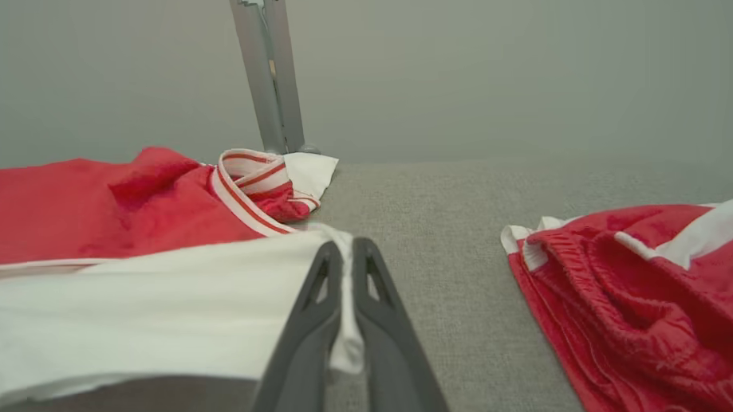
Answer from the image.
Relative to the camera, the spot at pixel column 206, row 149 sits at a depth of 68.2 centimeters.
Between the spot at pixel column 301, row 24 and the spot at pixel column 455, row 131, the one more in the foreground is the spot at pixel column 301, row 24.
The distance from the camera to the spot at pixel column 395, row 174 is 36.5 centimeters.
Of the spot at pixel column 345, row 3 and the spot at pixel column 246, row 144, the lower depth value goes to the spot at pixel column 345, row 3.
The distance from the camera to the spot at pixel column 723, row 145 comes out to 69.7 centimeters.
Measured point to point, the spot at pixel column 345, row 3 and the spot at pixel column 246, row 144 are 28.1 centimeters apart.
